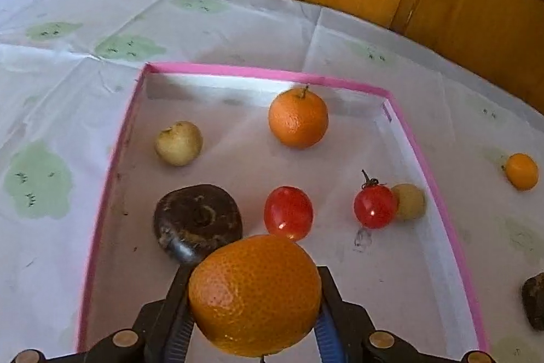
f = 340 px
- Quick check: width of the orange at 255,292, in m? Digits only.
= 0.039
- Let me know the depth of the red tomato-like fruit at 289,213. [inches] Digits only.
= 6.5
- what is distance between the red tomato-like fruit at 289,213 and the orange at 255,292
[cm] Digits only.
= 8.1
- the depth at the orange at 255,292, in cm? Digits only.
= 8.8
